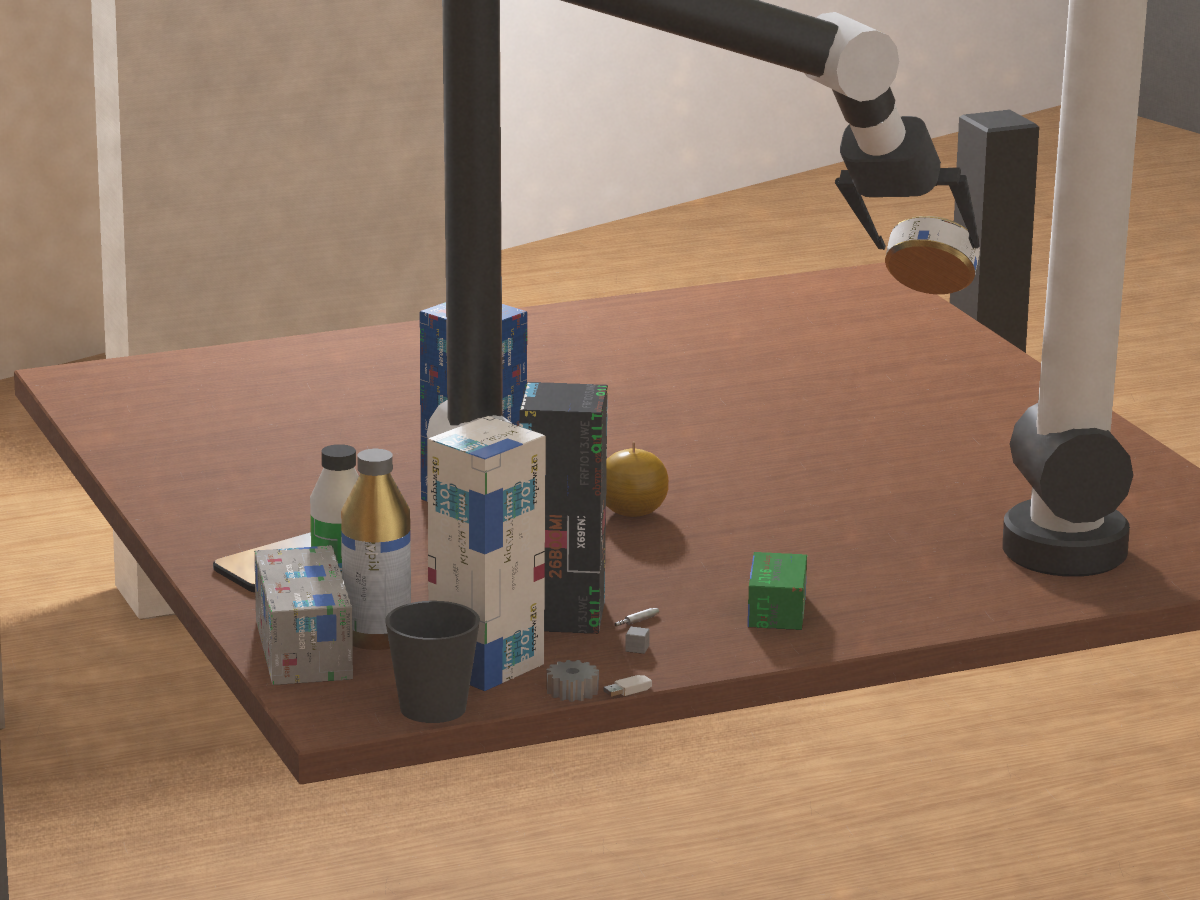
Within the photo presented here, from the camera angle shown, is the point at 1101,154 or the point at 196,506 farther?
the point at 196,506

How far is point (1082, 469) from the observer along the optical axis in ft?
10.494

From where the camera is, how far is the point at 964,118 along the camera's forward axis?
4712mm

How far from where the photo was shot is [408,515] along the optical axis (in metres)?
3.042

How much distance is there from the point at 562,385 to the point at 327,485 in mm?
223

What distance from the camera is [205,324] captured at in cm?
461.7

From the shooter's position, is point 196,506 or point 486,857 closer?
point 196,506

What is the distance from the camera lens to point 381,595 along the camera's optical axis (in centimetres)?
304.6

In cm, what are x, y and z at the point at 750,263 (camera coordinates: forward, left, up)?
(615.1, -26.0, 32.3)

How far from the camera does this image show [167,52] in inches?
175.91

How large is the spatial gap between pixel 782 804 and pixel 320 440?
3.250ft

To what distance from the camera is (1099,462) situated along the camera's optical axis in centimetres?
319.9

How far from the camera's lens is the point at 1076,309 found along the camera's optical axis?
10.367ft

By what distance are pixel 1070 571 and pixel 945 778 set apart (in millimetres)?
1143

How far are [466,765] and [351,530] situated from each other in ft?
4.442

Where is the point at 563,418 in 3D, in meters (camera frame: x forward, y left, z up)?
(3.029, 0.031, 0.027)

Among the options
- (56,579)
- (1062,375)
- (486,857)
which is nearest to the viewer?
(1062,375)
